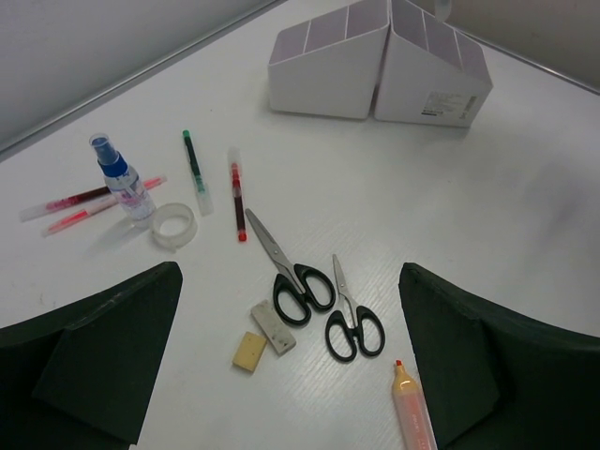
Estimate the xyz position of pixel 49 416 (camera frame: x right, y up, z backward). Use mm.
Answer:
(-52, -38, -74)

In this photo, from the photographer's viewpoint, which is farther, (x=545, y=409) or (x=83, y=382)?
(x=83, y=382)

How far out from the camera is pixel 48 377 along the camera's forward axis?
0.074 meters

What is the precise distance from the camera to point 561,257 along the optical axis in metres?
0.415

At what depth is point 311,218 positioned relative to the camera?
43.6cm

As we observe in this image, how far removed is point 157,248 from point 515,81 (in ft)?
1.949

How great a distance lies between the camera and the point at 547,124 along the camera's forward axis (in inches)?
20.91

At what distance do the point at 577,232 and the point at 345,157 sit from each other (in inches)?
11.63

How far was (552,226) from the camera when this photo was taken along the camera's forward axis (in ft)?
1.433

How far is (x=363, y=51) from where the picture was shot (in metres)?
0.435

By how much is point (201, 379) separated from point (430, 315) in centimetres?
28.7

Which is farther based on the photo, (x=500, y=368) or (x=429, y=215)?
(x=429, y=215)

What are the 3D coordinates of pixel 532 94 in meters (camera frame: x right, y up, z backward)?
(0.360, 0.212, -0.566)

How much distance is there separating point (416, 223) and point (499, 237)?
0.097 metres

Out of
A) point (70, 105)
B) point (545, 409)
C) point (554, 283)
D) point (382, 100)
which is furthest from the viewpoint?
point (70, 105)

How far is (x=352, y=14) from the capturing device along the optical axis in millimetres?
464

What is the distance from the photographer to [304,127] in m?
0.517

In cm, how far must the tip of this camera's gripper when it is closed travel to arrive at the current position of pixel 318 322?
23.6

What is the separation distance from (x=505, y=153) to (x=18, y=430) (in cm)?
56.2

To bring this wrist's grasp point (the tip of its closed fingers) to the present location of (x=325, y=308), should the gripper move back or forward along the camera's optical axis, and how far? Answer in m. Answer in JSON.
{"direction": "forward", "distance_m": 0.223}

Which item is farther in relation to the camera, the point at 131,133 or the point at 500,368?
the point at 131,133

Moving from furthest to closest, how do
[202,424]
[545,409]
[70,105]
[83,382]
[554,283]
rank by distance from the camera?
[70,105]
[554,283]
[202,424]
[83,382]
[545,409]

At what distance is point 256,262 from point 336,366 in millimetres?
138

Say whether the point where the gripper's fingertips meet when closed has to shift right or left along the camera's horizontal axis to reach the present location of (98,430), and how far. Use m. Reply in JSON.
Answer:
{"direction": "left", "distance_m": 0.046}

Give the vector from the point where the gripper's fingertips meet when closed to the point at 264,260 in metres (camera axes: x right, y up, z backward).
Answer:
(-0.036, -0.018, -0.257)

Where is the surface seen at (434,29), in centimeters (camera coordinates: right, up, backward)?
(16.9, 25.6, -46.4)

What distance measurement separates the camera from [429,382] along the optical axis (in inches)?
4.55
